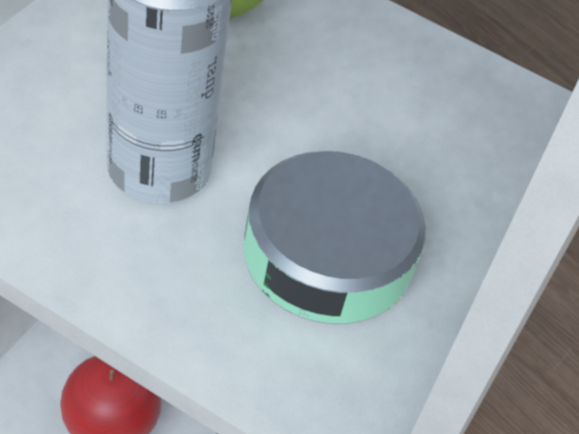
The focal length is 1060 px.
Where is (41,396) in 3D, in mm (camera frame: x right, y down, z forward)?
(-186, 135, 805)

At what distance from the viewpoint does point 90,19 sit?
610 millimetres

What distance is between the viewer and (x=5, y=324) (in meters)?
0.797

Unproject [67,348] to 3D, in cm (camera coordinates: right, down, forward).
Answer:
(-17.3, 10.2, 83.4)

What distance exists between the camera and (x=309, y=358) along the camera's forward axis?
48.8 cm

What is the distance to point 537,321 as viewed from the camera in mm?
928

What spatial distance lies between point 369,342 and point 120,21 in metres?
0.186

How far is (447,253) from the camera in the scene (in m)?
0.537

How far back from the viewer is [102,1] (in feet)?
2.035

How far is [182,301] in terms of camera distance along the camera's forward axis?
1.635 feet

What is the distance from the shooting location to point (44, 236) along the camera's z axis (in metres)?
0.511

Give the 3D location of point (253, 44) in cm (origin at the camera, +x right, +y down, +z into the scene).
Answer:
(-2.1, -10.0, 61.5)

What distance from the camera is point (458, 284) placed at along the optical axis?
1.726 feet
